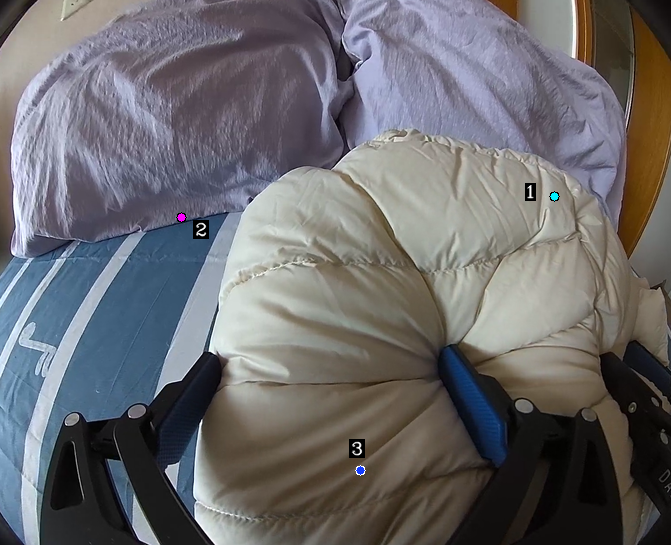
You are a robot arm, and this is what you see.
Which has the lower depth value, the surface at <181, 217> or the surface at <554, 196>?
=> The surface at <554, 196>
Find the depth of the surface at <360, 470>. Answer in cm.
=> 6.2 cm
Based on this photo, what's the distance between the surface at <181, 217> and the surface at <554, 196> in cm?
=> 33.6 cm
